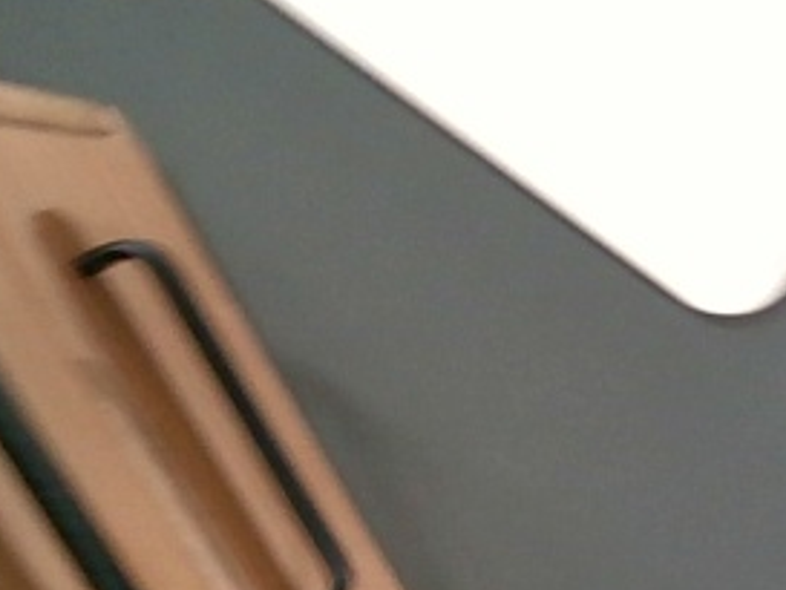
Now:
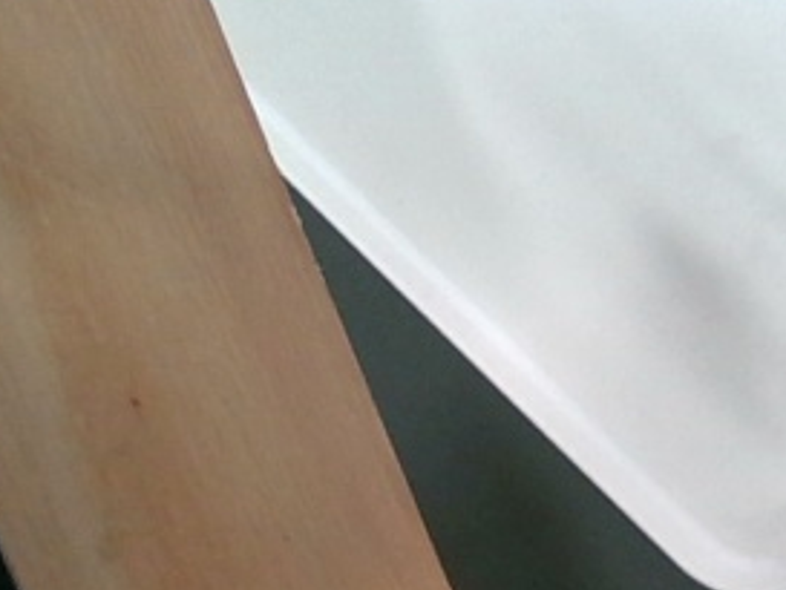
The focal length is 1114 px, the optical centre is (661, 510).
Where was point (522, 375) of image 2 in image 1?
[556, 186]
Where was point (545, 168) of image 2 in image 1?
[572, 38]
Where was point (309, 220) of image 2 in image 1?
[366, 87]
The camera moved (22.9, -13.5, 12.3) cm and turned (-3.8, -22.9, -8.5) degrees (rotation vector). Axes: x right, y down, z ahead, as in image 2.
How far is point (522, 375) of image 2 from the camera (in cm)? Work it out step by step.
Match in image 1: (556, 186)
Lens distortion: small
Without the rotation = (556, 186) rotated by (3.8, 22.9, 8.5) degrees = (1074, 106)
Parallax in x = 1074 − 522 = 552 px
Pixels from centre = 1074 − 661 = 413 px
Depth = (focal length × move right − pixels from centre × move ahead) / parallax = (1114 × 22.9 − 413 × 12.3) / 552 = (25510.6 − 5079.9) / 552 = 20430.7 / 552 = 37.0 cm
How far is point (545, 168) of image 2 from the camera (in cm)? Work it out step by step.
Match in image 1: (572, 38)
Lens distortion: small
Without the rotation = (572, 38) rotated by (3.8, 22.9, 8.5) degrees = (1120, -60)
Parallax in x = 1120 − 545 = 575 px
Pixels from centre = 1120 − 661 = 459 px
Depth = (focal length × move right − pixels from centre × move ahead) / parallax = (1114 × 22.9 − 459 × 12.3) / 575 = (25510.6 − 5645.7) / 575 = 19864.9 / 575 = 34.5 cm
